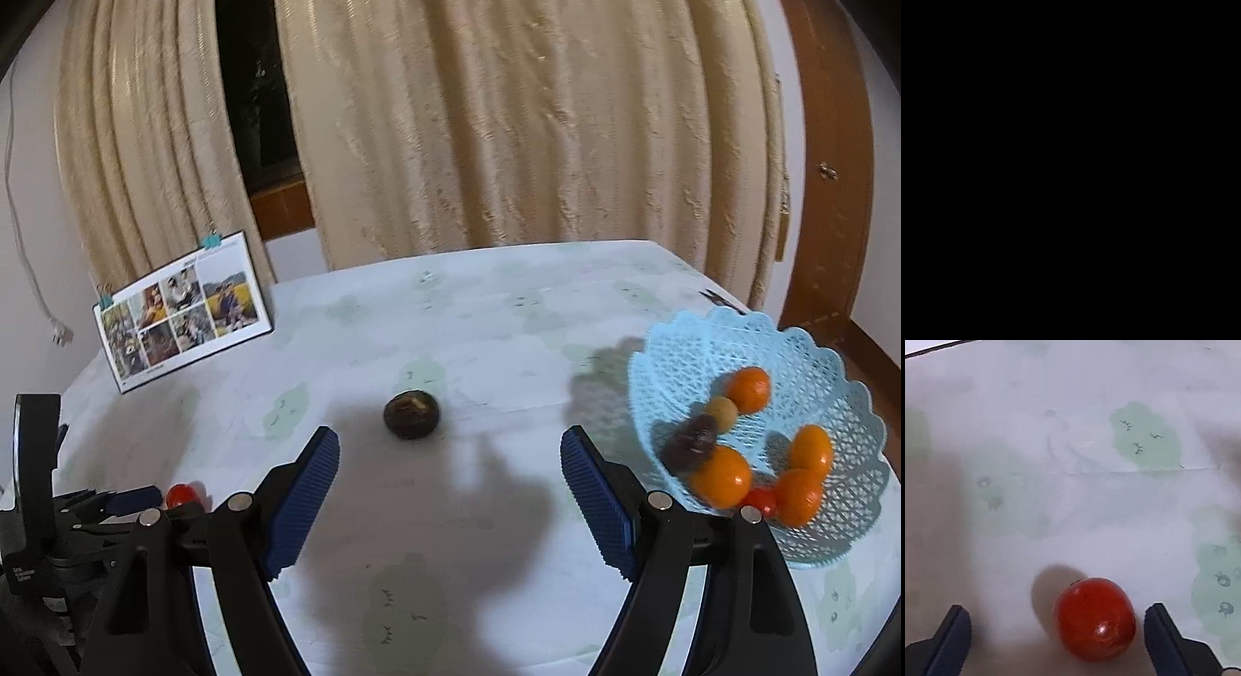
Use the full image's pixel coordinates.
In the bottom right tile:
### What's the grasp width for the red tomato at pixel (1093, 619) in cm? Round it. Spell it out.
Three centimetres.

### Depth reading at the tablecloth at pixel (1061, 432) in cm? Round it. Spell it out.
Twenty centimetres.

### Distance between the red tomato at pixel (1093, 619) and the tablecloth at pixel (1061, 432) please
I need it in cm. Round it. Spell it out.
Twelve centimetres.

